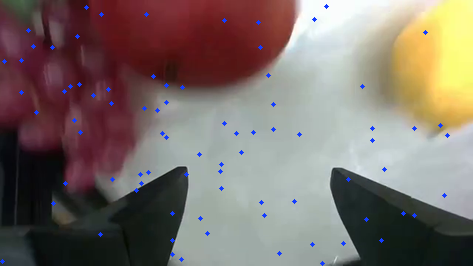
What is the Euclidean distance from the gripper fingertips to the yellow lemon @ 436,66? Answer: 4.7 inches
